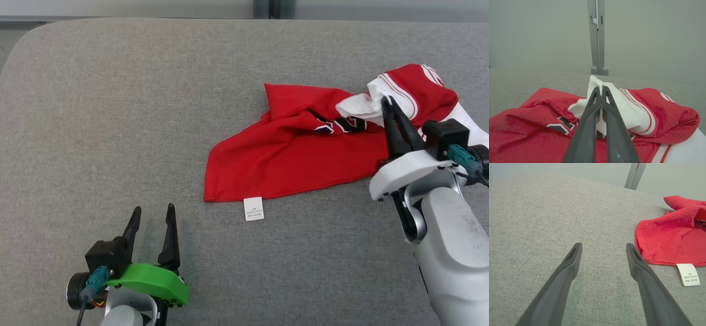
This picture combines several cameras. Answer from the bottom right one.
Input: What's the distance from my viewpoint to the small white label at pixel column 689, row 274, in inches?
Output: Approximately 5.8 in.
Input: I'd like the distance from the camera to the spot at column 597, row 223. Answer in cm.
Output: Maybe 19.5 cm.
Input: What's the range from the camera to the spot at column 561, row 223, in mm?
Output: Looks like 182 mm.
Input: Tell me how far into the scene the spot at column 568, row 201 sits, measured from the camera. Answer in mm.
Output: 226 mm.
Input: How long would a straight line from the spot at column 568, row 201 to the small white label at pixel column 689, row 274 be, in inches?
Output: 9.6 in
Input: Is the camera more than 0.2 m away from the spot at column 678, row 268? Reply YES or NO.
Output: NO
